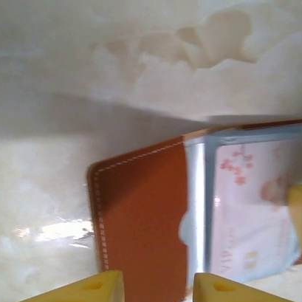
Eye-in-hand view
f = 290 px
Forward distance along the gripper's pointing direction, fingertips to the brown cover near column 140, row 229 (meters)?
Around 0.066 meters.
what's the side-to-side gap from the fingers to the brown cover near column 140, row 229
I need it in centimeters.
Left by 1.0 centimeters.
